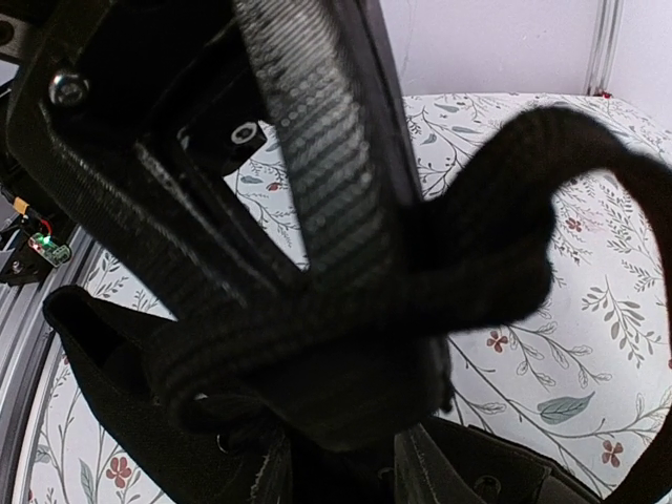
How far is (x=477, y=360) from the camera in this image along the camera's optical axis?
0.538 feet

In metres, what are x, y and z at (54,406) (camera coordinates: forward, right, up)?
(0.153, -0.170, -0.094)

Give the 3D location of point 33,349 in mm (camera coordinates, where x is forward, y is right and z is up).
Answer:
(182, -214, -70)

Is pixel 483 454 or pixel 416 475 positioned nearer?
pixel 416 475

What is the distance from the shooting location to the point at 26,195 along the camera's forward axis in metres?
0.239

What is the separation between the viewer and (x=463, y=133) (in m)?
0.332

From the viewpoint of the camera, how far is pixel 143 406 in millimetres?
107

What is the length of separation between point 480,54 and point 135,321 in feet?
1.768

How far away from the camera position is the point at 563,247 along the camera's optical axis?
0.212m

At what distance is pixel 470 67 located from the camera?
1.518 feet

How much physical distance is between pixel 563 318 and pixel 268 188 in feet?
0.772

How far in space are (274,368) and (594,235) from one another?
268 millimetres

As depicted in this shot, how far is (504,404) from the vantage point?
145mm

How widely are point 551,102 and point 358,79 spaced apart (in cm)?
50.1

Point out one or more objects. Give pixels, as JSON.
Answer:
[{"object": "flat black lace", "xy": [494, 200]}]

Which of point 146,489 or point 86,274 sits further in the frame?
point 86,274

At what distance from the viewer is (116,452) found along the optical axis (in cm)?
13.8

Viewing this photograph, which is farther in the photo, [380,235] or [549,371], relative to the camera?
[549,371]
